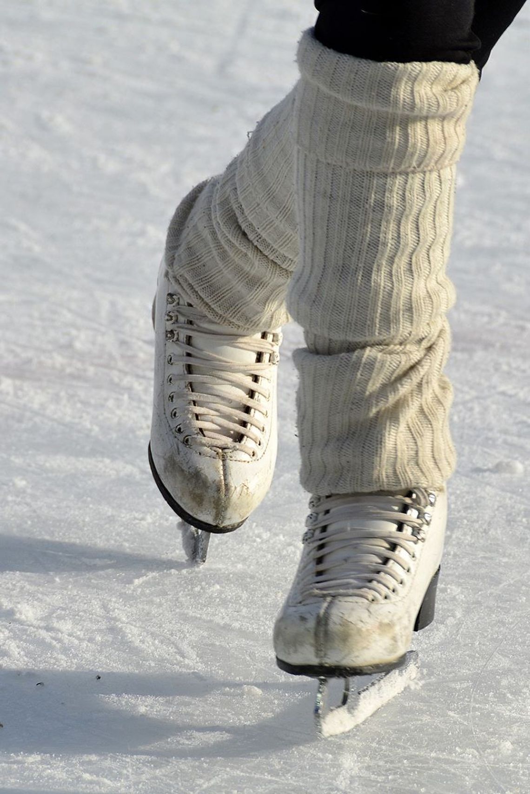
Between the boot sole at (368, 668) and the white figure skate at (211, 417), the lens is nearest to the boot sole.
Between the surface at (428, 283) and the surface at (257, 524), the lens is nearest to the surface at (428, 283).
Between the folded cuff of leg warmer at (380, 110) and the surface at (506, 459), the lens is nearest to the folded cuff of leg warmer at (380, 110).
The camera sees the surface at (322, 582) at a depth of 129cm.
The real-world distance between the surface at (322, 582) and the folded cuff of leg warmer at (380, 110) is approximately 38cm.
